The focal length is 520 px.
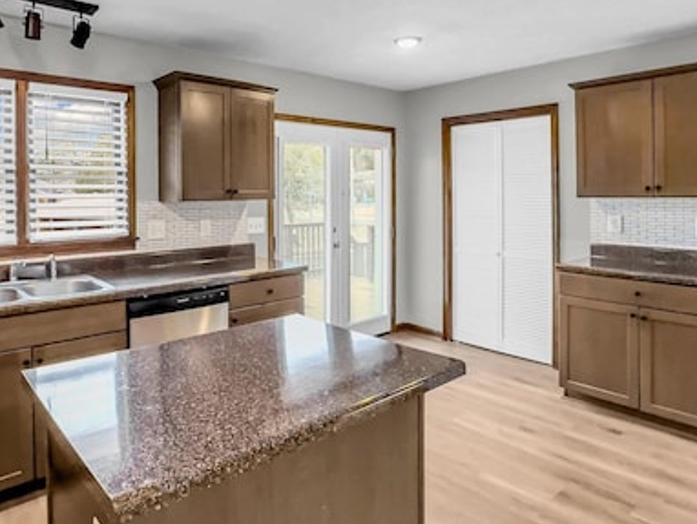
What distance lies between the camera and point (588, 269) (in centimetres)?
377

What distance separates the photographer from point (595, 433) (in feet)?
11.5

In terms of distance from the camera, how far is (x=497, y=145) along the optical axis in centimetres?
473

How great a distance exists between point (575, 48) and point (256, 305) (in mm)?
2953

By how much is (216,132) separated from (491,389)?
2.70m

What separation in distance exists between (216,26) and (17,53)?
1185mm

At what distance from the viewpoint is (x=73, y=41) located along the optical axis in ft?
8.82

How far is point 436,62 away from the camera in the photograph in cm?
417

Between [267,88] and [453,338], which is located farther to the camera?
[453,338]

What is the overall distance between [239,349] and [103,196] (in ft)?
6.54

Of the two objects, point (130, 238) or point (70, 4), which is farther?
point (130, 238)

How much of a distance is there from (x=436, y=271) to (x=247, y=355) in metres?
3.77

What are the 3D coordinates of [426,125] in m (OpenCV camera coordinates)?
(0.73, -1.36, 5.17)

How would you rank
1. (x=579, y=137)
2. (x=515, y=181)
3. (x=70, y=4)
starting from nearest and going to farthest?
(x=70, y=4)
(x=579, y=137)
(x=515, y=181)

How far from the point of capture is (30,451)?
2.44 meters

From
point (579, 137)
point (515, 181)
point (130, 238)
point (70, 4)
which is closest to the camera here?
point (70, 4)

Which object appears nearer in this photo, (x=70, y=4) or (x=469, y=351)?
(x=70, y=4)

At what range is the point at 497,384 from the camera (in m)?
4.23

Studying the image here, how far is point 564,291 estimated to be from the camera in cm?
389

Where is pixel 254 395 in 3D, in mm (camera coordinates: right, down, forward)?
(-250, 335, 1376)

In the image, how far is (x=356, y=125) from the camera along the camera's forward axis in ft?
15.9

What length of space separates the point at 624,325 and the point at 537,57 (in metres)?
2.05

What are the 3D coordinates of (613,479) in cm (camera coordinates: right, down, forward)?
(129, 106, 301)
